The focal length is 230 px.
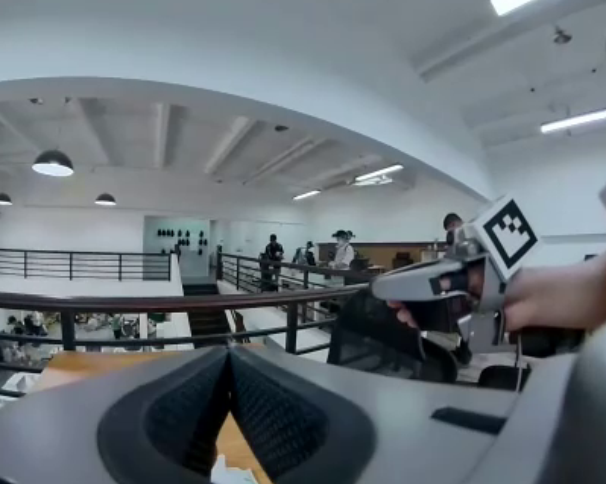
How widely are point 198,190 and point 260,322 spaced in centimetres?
399.0

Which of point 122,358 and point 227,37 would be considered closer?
point 122,358

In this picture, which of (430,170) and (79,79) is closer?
(79,79)

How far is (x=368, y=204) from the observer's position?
679.8 cm

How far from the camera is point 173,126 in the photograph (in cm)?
364.7

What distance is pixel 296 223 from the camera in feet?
23.084

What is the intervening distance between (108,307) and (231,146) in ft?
14.650

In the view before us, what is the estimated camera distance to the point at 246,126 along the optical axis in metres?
3.864

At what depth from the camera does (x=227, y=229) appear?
6.285m

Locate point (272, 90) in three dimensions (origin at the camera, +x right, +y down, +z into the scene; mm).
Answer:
(-143, -985, 1327)

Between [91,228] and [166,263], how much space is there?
2.318 metres

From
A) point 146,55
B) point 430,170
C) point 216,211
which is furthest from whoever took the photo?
point 216,211

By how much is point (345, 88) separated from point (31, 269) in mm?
7601

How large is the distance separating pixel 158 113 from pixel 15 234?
5.160 metres

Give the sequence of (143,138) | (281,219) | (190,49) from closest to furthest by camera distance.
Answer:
(190,49) → (143,138) → (281,219)

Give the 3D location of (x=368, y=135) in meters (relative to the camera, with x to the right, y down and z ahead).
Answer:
(0.577, -0.872, 1.880)

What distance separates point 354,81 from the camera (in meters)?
1.851

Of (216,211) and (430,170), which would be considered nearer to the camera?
(430,170)

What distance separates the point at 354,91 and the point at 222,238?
5371 millimetres

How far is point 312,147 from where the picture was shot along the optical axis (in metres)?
4.854

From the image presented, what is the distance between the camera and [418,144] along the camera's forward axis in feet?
8.014

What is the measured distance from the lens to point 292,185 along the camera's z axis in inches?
265.35

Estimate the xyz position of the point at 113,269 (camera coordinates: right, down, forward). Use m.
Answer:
(-4.944, 0.773, 4.627)
